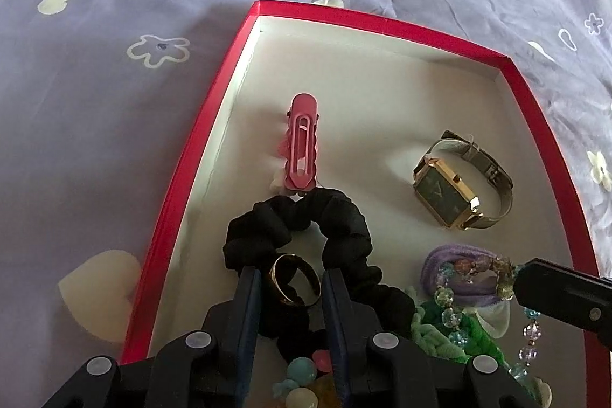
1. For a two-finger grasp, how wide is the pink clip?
0.7 in.
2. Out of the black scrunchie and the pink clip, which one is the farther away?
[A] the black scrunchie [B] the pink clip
[B]
